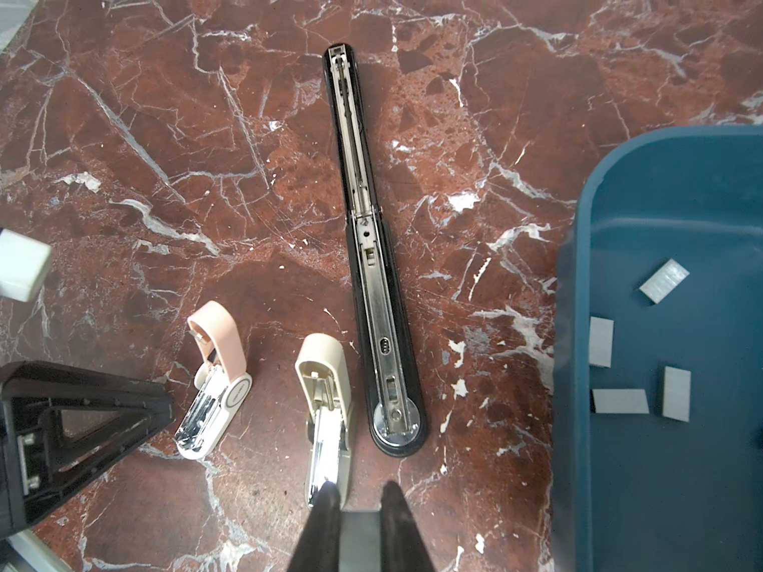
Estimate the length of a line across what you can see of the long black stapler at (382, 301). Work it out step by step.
Real size ≈ 28.4 cm
Edges: (350, 45), (402, 456)
Size in the image = √((402 − 350)² + (456 − 45)²) = 414 px
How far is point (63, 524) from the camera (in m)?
0.241
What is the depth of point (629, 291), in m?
0.208
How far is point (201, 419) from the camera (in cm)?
22.0
